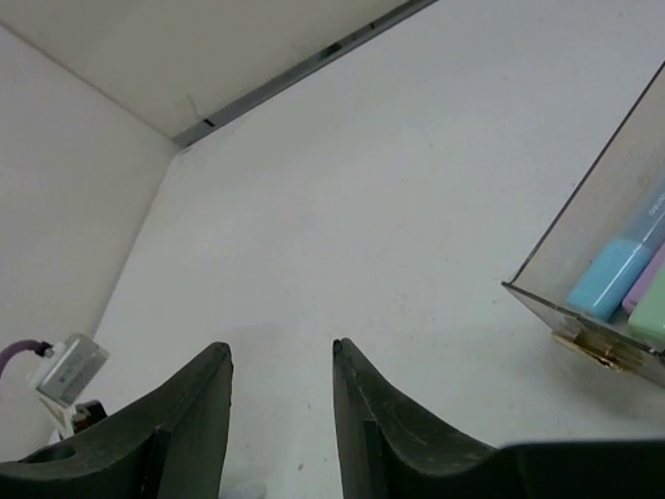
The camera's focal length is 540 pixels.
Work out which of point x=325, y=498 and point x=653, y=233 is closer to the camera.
point x=653, y=233

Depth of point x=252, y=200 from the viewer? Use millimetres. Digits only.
657

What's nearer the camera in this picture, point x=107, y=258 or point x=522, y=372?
point x=522, y=372

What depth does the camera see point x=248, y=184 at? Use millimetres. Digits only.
690

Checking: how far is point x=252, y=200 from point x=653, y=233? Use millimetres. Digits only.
462

